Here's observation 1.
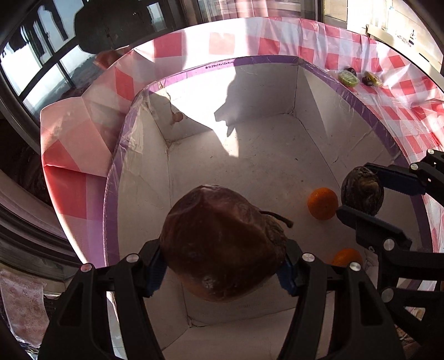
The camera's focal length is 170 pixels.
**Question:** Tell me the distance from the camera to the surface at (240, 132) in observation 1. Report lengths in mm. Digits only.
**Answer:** 277

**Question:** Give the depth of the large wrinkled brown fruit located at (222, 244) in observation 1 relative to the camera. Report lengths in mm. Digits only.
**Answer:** 65

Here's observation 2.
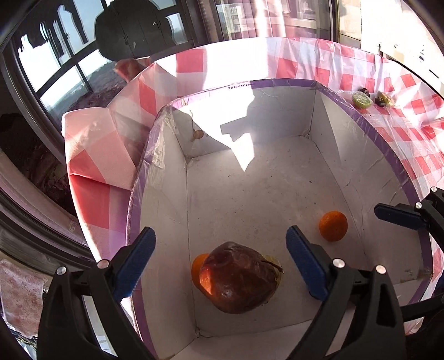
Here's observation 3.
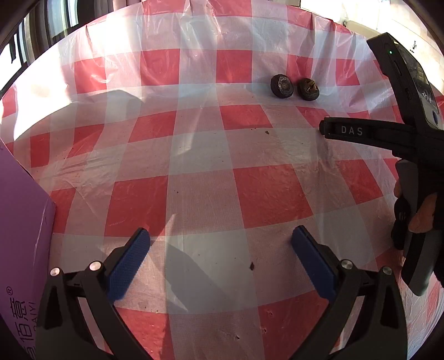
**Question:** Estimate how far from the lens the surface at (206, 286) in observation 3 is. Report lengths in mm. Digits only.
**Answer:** 94

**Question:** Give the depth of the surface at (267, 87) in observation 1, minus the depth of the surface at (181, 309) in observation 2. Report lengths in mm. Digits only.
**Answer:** 93

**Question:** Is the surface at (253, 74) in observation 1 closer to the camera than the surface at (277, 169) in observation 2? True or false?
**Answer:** true

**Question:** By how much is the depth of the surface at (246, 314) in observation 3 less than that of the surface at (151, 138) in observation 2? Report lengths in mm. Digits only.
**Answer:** 99

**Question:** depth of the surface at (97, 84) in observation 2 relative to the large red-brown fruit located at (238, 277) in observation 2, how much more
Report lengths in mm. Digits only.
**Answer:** 1233

